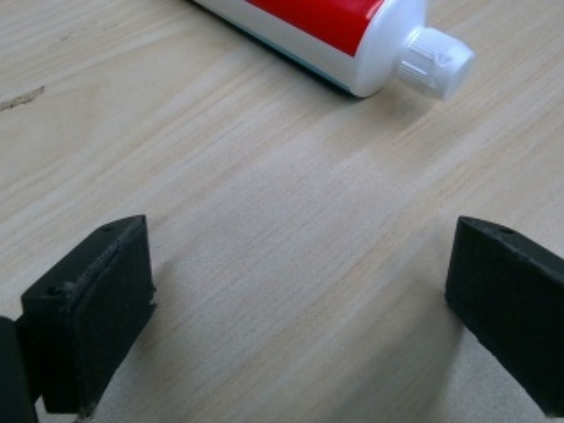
Query: Quick one: the spot at pixel [78, 406] nearer the lens than the tube at [316, 30]? Answer yes or no.
Result: yes
Query: The spot at pixel [233, 386] vs the spot at pixel [432, 89]: is the first one nearer the camera? Answer yes or no.
Result: yes
Query: So how far away from us is the spot at pixel [129, 358] in this picture? (Unit: metres)
Result: 0.097 m
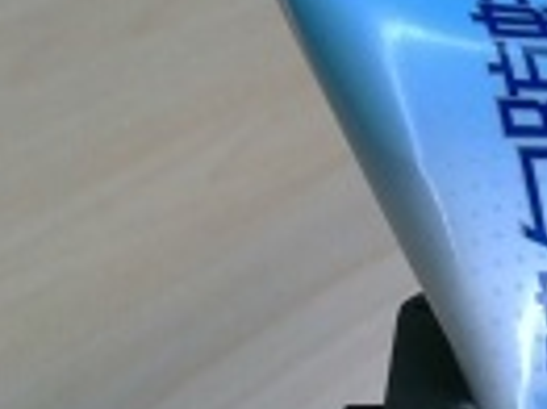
Query: Quick one: the spot at pixel [39, 331] nearer the lens than the spot at pixel [453, 281]? Answer yes or no.
Result: no
Query: The toothpaste tube at [544, 173] vs the spot at pixel [102, 310]: is the first one nearer the camera? Answer yes or no.
Result: yes
Query: So how far away from us is the spot at pixel [52, 260] in this picture? (Unit: metres)
Result: 0.261 m
